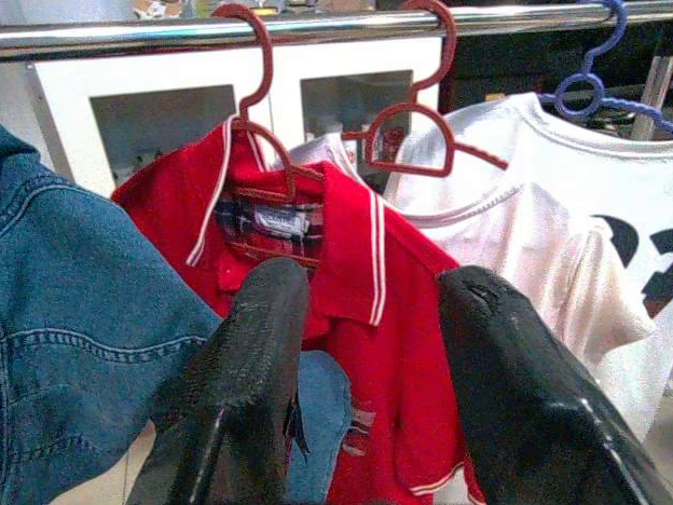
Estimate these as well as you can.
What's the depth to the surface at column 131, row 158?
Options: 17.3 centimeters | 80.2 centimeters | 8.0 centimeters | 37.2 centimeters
80.2 centimeters
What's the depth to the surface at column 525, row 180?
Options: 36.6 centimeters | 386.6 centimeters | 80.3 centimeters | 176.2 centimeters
36.6 centimeters
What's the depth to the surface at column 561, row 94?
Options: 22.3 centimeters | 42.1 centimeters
42.1 centimeters
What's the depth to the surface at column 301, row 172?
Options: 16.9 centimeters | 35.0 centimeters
35.0 centimeters
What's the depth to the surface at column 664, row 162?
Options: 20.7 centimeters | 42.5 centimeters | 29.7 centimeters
42.5 centimeters
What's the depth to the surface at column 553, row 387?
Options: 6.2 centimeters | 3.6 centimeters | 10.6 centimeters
6.2 centimeters
